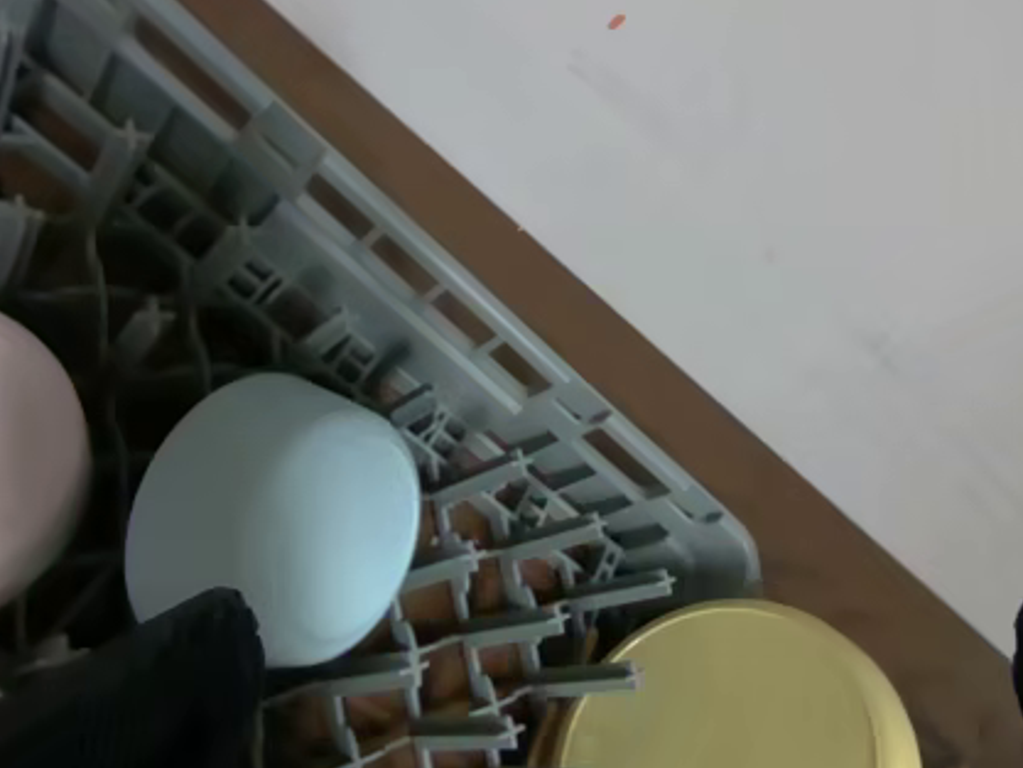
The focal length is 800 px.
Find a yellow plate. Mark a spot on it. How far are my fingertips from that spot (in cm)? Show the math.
Where the fingertips would meet: pixel (623, 637), depth ≈ 9.5 cm
Yellow plate: pixel (764, 710), depth ≈ 38.2 cm
Ahead = object depth − fingertip depth = 38.2 − 9.5 = 28.7 cm
Right of the fingertips ≈ 6.5 cm
Down from the fingertips ≈ 13.7 cm
Distance = √(ahead² + right² + down²) = √(28.7² + 6.5² + 13.7²) = 32.5 cm
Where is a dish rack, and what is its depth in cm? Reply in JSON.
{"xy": [94, 182], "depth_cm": 34.4}
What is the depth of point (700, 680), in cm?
40.6
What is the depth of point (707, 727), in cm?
38.5
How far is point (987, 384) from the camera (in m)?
0.571
